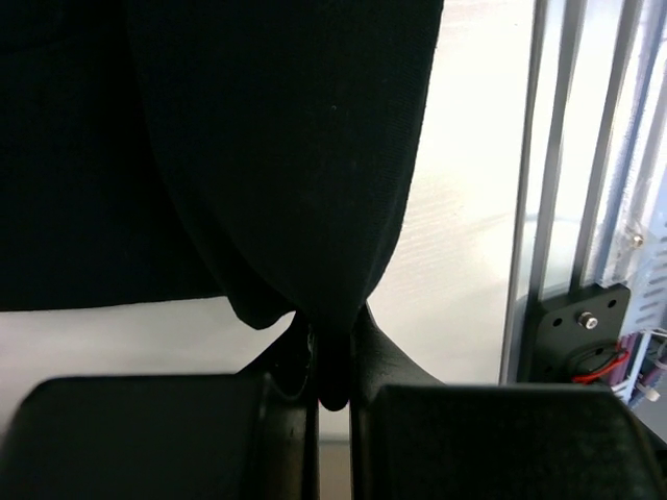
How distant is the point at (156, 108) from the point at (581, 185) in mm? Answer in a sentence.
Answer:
In the real scene, the point at (581, 185) and the point at (156, 108) are separated by 203 mm, point to point.
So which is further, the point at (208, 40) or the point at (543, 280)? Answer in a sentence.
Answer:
Between the point at (208, 40) and the point at (543, 280), the object deeper in the scene is the point at (543, 280).
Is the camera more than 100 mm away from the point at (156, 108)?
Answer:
yes
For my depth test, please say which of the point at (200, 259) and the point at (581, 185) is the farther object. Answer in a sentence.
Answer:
Comparing the point at (200, 259) with the point at (581, 185), the object at greater depth is the point at (581, 185).
